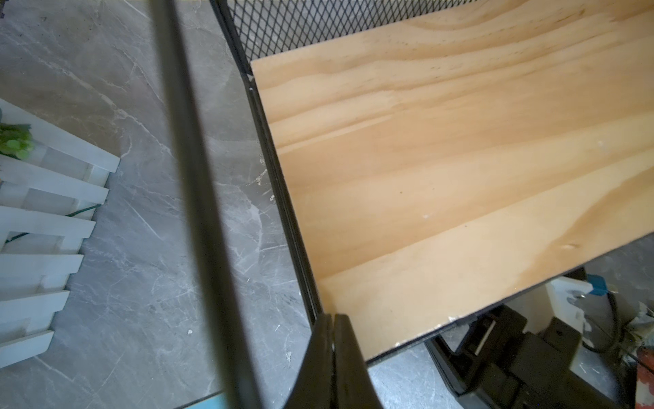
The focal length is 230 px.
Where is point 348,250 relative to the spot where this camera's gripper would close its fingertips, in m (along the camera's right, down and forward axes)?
(0.010, -0.027, 0.019)

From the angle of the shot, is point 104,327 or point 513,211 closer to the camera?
point 513,211

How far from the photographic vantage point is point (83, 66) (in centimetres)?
30.3

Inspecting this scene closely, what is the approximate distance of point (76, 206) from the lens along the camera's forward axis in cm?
24.5

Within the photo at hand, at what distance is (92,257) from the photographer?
0.255 m

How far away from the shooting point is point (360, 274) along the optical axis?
0.366 feet

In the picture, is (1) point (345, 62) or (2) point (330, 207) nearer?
(2) point (330, 207)

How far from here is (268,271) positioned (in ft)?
0.852

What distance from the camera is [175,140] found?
0.287 meters

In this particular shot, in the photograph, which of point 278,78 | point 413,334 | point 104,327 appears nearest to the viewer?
point 413,334

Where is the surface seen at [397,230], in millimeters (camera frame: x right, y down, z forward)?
(36, 15, 117)

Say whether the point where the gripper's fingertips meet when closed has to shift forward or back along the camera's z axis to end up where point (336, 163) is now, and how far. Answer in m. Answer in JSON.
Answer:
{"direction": "forward", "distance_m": 0.029}

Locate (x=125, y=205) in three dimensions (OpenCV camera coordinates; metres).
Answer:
(-0.237, 0.007, 0.269)

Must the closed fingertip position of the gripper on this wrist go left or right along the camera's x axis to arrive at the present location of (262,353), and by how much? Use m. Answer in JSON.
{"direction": "left", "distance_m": 0.069}

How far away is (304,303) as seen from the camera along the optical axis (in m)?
0.098

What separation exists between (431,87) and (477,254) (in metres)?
0.095

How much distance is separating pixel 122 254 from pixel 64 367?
0.363ft

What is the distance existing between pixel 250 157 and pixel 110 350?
239 millimetres

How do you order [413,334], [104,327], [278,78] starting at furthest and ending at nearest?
[104,327] > [278,78] > [413,334]

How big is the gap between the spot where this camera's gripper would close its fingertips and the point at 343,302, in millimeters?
15

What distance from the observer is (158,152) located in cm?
28.3

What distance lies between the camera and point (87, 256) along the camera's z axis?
10.05 inches

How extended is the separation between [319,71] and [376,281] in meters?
0.115

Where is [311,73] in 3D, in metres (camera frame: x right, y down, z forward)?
(-0.009, -0.070, 0.136)

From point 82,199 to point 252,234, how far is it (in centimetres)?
18.4

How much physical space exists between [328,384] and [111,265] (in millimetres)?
309

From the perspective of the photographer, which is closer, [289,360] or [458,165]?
[458,165]
